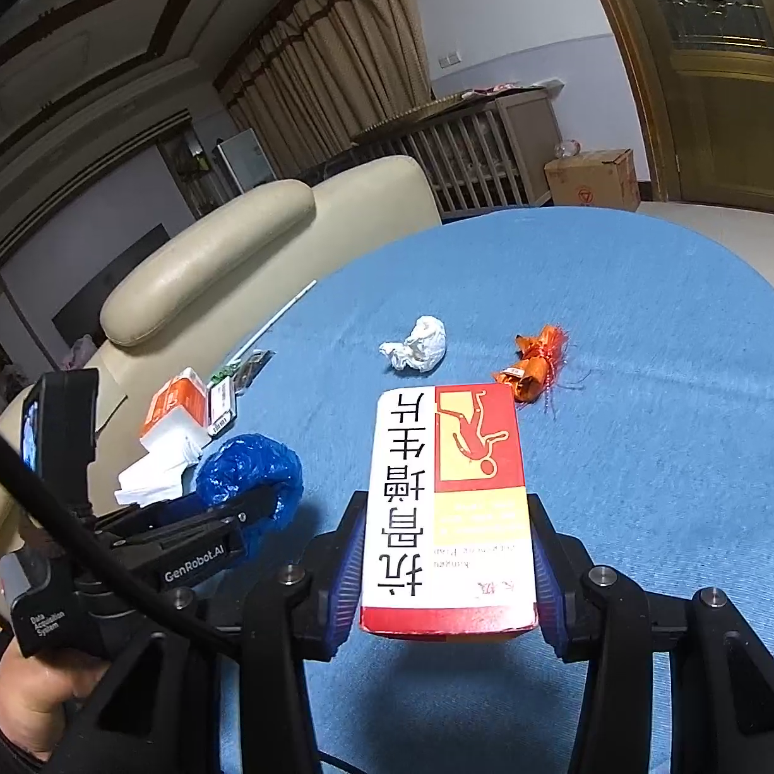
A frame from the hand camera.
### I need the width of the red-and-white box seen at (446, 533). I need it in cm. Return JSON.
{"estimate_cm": 4.3}

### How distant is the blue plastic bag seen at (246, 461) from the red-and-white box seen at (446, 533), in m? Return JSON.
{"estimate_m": 0.162}

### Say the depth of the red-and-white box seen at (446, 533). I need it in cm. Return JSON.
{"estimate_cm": 9.6}

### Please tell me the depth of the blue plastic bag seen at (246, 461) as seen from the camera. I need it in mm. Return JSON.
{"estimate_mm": 209}

